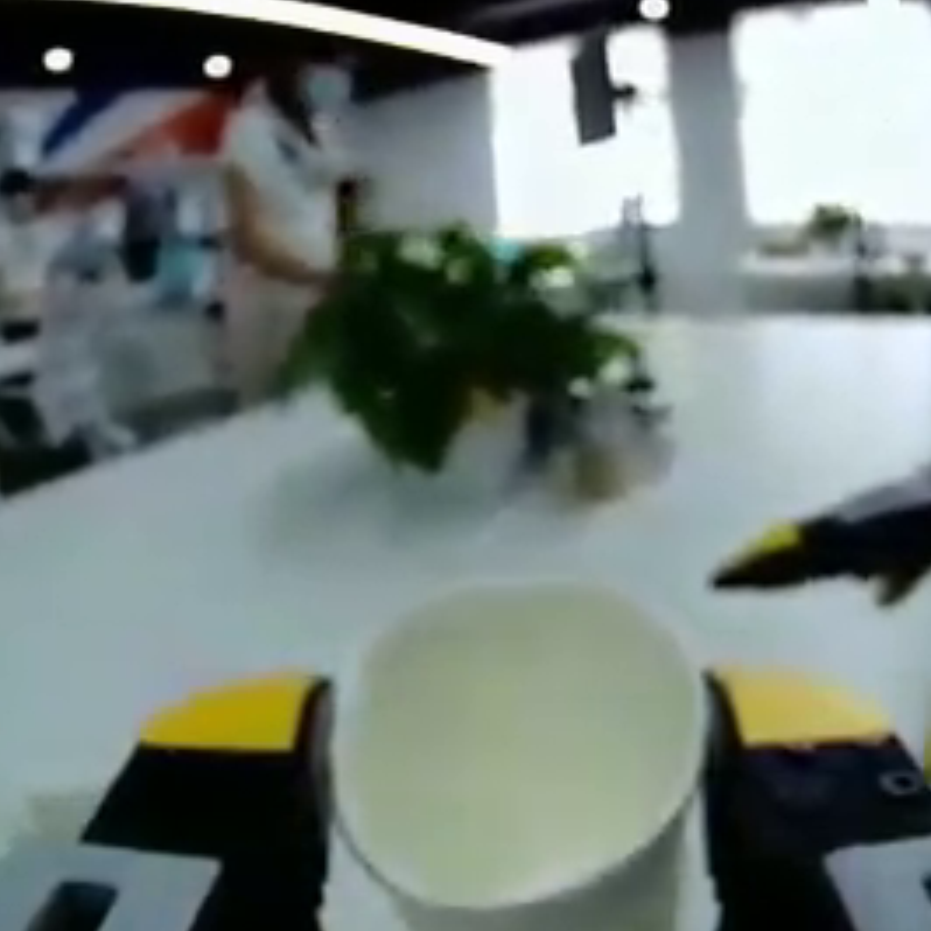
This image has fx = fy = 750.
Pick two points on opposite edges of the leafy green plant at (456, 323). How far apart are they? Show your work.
Actual size ~ 31.5 cm
Endpoints: (324, 387), (577, 265)
Apparent size = sqrt((577 - 324)**2 + (387 - 265)**2) = 281 px
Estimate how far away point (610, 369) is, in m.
0.819
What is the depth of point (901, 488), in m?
0.377
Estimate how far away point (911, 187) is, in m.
4.536
